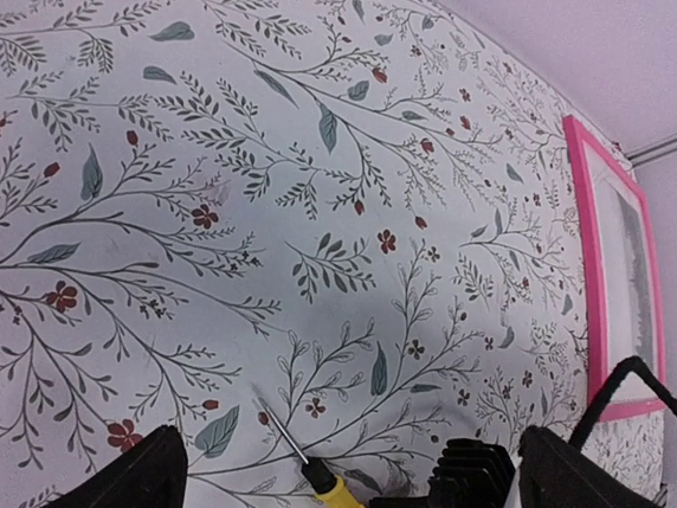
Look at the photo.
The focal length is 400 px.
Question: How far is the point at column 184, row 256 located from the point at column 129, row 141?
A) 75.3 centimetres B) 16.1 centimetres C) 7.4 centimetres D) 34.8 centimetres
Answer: C

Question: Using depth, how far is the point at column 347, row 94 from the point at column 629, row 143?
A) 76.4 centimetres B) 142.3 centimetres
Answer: A

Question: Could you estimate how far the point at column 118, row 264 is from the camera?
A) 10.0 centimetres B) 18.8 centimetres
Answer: B

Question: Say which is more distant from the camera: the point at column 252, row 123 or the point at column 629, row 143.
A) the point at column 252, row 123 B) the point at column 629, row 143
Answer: B

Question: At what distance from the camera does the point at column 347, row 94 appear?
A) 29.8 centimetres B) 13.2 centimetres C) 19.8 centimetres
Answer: A

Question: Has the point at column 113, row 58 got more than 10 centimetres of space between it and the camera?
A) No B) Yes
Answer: B

